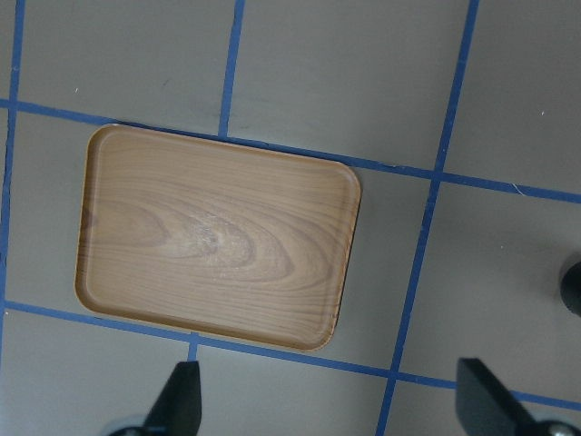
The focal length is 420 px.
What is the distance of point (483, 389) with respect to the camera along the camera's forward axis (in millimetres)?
127

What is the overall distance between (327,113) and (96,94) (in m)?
0.26

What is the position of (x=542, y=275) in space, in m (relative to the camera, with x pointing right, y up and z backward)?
(0.283, -0.063, -0.477)

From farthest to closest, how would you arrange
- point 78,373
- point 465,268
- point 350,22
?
point 78,373 > point 465,268 > point 350,22

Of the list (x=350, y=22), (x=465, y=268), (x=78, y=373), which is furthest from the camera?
(x=78, y=373)

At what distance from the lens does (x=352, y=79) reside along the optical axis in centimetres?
45.6

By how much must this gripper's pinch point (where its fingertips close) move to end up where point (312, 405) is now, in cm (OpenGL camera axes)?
(1.2, -16.9, -35.3)

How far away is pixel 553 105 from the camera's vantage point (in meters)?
0.45

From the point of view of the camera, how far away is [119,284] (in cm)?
50.0

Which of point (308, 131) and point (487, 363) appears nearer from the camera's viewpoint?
point (308, 131)

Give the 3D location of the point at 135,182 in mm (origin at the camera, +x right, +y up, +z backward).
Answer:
(-180, 43, -481)

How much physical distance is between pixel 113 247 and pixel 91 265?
0.04m

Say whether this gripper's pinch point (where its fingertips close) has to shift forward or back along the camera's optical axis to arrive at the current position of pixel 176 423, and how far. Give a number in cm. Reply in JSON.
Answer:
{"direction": "back", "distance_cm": 4.2}

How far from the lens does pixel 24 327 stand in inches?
20.29

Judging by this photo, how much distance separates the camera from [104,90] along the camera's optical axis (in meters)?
0.47

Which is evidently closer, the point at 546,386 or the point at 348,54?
the point at 348,54

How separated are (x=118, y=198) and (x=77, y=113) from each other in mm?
105

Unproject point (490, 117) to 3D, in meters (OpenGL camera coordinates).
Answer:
(0.214, 0.110, -0.455)

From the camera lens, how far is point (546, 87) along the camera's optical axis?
0.45m

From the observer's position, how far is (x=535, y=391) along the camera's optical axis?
498 mm

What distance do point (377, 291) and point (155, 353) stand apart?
10.93 inches

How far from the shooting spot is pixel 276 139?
0.47m

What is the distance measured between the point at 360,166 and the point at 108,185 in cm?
28.8

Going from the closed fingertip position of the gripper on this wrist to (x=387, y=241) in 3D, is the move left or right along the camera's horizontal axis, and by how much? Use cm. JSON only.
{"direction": "right", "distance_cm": 9.5}

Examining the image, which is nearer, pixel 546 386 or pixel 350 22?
pixel 350 22

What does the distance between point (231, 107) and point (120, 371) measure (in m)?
0.35

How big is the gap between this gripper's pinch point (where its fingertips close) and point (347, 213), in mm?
325
